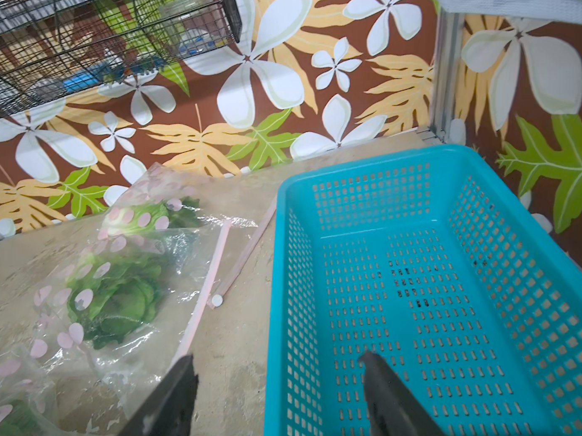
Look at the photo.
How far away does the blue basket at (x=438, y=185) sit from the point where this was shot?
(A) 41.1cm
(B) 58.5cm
A
